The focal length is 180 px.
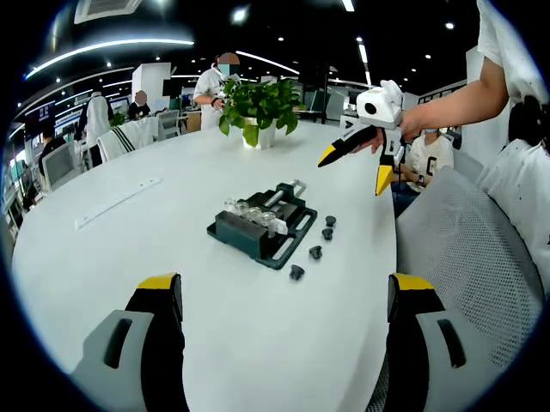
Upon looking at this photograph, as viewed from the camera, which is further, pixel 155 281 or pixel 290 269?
pixel 290 269

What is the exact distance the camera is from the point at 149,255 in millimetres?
215

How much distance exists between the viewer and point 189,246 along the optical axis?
0.244 m

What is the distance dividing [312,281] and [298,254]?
0.050 m

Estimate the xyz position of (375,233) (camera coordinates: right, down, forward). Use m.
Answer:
(0.170, 0.061, 0.295)

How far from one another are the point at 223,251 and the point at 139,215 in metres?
0.222

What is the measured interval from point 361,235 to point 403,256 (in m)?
0.094

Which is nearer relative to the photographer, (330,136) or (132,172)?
(132,172)

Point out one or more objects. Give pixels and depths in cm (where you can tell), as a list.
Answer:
- grey mesh chair (455, 232)
- stoppers (315, 251): 24.2 cm
- vise (259, 227): 22.9 cm

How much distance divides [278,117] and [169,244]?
0.577 metres

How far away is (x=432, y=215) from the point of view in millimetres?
240

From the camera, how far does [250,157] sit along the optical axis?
625 mm

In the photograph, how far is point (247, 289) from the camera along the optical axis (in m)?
0.195

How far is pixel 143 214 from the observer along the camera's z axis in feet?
0.978

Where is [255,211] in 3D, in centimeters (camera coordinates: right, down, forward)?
(-3.5, 1.5, 24.9)

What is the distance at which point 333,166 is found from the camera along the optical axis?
1.947 ft

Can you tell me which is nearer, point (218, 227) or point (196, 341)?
point (196, 341)

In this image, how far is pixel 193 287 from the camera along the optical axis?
0.186 metres
